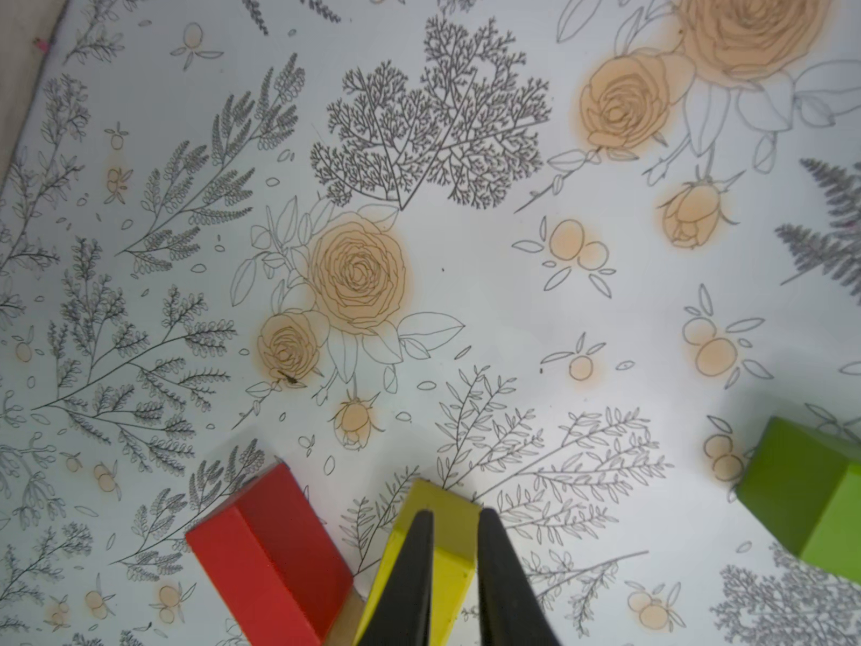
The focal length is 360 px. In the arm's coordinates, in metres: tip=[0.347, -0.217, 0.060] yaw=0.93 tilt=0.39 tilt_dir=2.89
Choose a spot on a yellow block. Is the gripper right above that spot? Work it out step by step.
Yellow block: at (452, 553)
Going straight down, the gripper lands at: (468, 446)
Offset right in the picture ≈ -0.002 m
Offset up in the picture ≈ -0.023 m
Picture right, in the arm's axes = (cos(yaw), sin(yaw)) = (cos(0.93), sin(0.93)) = (0.598, 0.802)
Picture up, in the arm's axes = (-sin(yaw), cos(yaw)) = (-0.802, 0.598)
Move = offset right · picture right + offset up · picture up = -0.002 · (0.598, 0.802) + (-0.023) · (-0.802, 0.598) = (0.017, -0.015) m
New position = tip + move = (0.347, -0.217) + (0.017, -0.015) = (0.364, -0.232) m
Length of the move = √(0.017² + (-0.015)²) = 0.023 m
Lined up (within 0.02 m)? 0.023 ≥ 0.02, so no
